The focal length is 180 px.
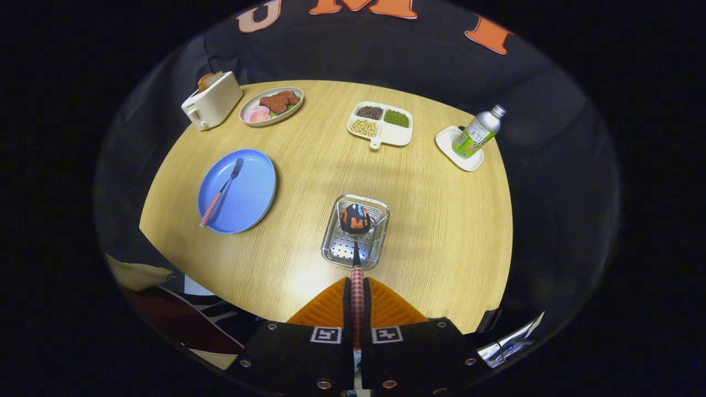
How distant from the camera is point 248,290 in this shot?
26.4cm

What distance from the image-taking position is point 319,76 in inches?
20.46

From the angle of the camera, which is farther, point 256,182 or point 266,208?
point 256,182

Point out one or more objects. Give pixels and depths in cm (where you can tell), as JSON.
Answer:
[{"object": "round wooden table", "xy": [430, 220], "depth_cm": 33.1}, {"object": "black cloth wall", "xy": [353, 49]}]

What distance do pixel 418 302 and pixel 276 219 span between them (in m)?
0.318

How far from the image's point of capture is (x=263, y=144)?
0.366 meters

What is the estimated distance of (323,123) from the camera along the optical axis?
39.5cm

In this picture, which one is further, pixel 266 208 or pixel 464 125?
pixel 464 125

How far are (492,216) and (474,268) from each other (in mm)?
150

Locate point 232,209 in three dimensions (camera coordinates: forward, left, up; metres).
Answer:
(0.304, 0.255, -0.009)

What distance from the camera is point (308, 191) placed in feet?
1.095

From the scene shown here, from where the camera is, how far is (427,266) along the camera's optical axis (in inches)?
11.84

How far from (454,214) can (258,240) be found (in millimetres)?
392

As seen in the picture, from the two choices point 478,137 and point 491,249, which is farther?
point 491,249

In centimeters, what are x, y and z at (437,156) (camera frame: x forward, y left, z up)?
(38.2, -18.7, 13.4)

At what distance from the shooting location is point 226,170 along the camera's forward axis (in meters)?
0.325

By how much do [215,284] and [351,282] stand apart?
35.1cm

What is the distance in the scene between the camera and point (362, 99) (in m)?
0.436
